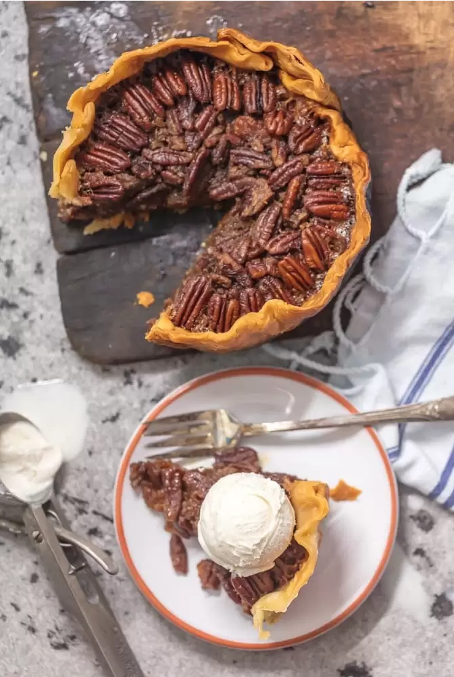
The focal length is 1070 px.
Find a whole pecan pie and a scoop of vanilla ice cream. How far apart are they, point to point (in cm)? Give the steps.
Whole pecan pie: at (229, 164), depth: about 76.3 cm
Scoop of vanilla ice cream: at (245, 523), depth: about 71.4 cm
Gap across the image: about 24.7 cm
Depth gap = 76.3 - 71.4 = 4.9 cm
Distance = sqrt(gap across the image^2 + depth gap^2) = sqrt(24.7^2 + 4.9^2) = 25.2 cm
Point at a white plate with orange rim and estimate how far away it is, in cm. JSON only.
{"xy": [286, 454], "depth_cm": 79.6}
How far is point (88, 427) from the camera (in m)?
0.828
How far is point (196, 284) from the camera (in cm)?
74.7
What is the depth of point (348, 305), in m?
0.807
